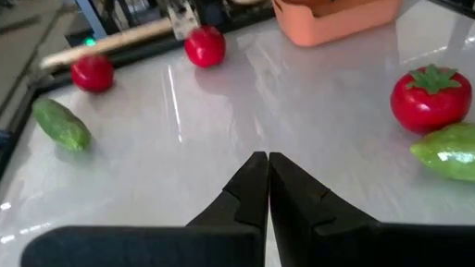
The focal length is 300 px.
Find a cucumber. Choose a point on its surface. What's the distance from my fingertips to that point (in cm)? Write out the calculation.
Where the fingertips would meet: pixel (270, 167), depth ≈ 11.0 cm
Cucumber: pixel (62, 126), depth ≈ 39.9 cm
Ahead = object depth - fingertip depth = 39.9 - 11.0 = 28.9 cm
Right of the fingertips ≈ -25.2 cm
Down from the fingertips ≈ -0.4 cm
Straight-line distance = √(ahead² + right² + down²) = √(28.9² + (-25.2)² + (-0.4)²) = 38.3 cm
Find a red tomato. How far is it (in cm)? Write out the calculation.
Position in the image: (205, 42)
Opposite edges: (199, 27), (212, 66)
Apparent size = √((212 - 199)² + (66 - 27)²) = 41 px
Actual size ≈ 6.5 cm
Depth = focal length × actual size / apparent size = 300 × 6.5 / 41 = 47.6 cm
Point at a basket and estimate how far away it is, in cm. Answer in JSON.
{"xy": [318, 20], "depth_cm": 43.5}
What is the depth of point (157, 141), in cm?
39.3
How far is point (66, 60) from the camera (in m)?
0.62
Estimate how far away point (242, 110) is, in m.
0.40
